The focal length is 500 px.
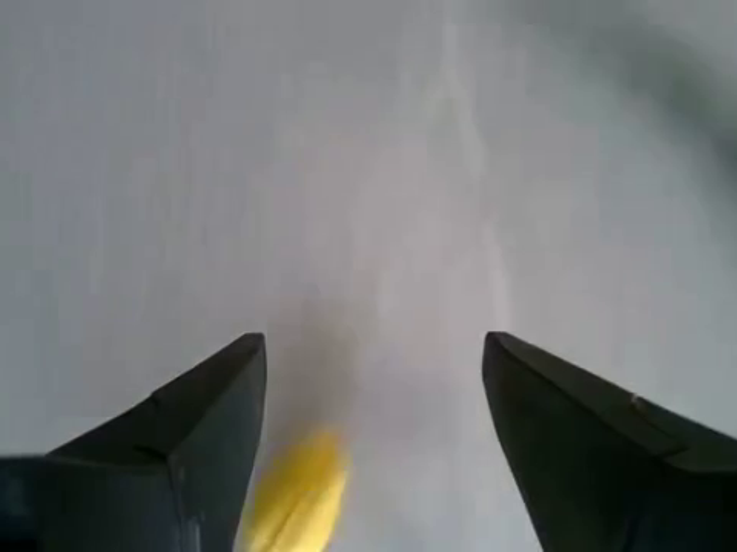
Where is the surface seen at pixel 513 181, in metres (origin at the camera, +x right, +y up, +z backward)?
(0.066, 0.043, -0.234)

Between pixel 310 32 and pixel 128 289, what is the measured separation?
149mm

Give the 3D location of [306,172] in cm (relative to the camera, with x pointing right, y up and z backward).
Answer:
(-2.9, 4.7, -22.7)

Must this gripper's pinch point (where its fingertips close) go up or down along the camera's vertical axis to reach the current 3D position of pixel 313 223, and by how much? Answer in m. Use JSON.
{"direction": "up", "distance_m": 0.041}

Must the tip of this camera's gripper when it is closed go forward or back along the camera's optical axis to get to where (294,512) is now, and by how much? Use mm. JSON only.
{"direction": "forward", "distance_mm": 62}

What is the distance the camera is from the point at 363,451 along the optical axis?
20.7 cm

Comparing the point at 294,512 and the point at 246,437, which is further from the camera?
the point at 294,512

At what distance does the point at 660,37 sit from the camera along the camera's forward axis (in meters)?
0.254

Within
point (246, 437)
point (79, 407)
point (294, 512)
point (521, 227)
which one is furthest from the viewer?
point (521, 227)

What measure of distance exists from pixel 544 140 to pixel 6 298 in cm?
25.3

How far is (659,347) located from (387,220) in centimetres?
13.0

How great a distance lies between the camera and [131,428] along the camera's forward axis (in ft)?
0.206

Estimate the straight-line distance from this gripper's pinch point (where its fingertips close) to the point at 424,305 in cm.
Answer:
11.3

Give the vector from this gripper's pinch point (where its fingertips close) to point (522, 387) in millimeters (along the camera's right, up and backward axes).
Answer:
(26, -2, 19)

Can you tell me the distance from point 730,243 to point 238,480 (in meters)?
0.246

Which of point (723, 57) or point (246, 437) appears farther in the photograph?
point (723, 57)

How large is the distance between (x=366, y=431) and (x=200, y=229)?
0.373 feet

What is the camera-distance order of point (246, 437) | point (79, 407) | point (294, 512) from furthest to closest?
1. point (79, 407)
2. point (294, 512)
3. point (246, 437)

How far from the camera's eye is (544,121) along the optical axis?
241 mm

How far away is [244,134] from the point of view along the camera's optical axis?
8.97 inches

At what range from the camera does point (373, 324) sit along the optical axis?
8.54 inches

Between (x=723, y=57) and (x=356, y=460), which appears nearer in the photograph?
(x=356, y=460)

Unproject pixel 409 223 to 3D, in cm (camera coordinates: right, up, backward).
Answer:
(1.8, 2.4, -22.6)

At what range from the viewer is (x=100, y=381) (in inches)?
7.99

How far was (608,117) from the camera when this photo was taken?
0.800 ft

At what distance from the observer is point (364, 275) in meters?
0.220

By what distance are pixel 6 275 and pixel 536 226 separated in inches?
9.34
